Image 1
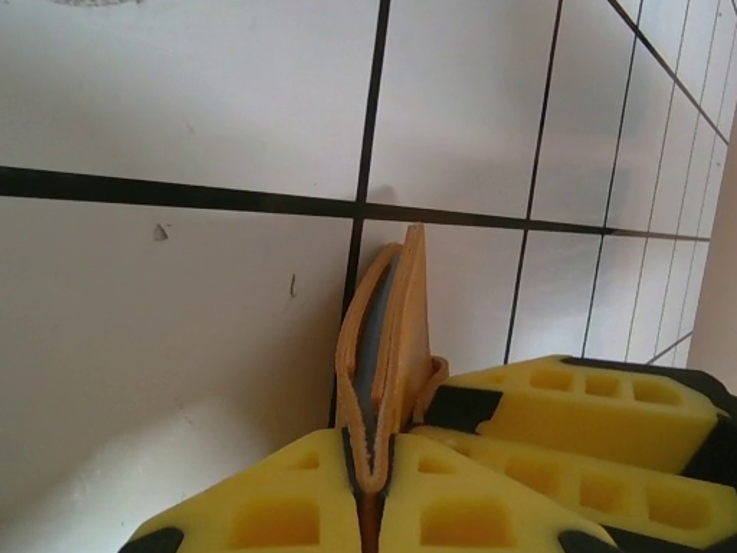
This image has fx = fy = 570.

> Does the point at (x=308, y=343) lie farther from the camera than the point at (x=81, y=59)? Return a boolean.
true
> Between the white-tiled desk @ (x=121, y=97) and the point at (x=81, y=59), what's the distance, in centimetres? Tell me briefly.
Looks like 0.8 centimeters.
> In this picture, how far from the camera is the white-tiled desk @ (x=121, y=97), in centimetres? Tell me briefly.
I'd say 8.5 centimeters.
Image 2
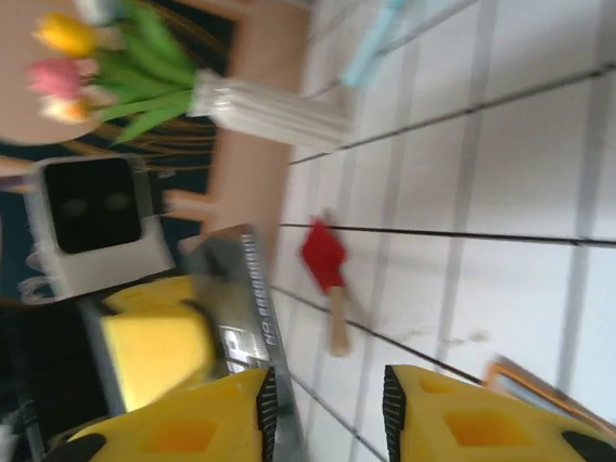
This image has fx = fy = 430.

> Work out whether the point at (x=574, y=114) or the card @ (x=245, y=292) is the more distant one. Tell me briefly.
That would be the point at (x=574, y=114).
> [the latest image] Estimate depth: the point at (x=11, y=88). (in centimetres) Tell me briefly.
62.0 centimeters from the camera.
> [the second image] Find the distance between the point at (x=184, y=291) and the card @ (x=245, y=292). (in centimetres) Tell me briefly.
Best guess: 6.4 centimeters.
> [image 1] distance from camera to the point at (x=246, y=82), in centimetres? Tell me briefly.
The depth is 10.3 centimeters.
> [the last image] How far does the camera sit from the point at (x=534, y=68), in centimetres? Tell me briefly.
About 28.5 centimeters from the camera.
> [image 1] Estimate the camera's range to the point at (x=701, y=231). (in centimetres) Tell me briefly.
That's 54.4 centimeters.
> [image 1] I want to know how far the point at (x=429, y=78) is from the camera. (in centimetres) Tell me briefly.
Looks like 14.7 centimeters.
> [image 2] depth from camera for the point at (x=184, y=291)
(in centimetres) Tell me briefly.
Roughly 16.2 centimeters.
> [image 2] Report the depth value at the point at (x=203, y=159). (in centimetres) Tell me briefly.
That's 72.5 centimeters.
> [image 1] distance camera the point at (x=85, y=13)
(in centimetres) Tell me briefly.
The camera is 7.9 centimeters from the point at (x=85, y=13).
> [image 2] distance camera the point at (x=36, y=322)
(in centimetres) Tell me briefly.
It's about 17.9 centimeters away.
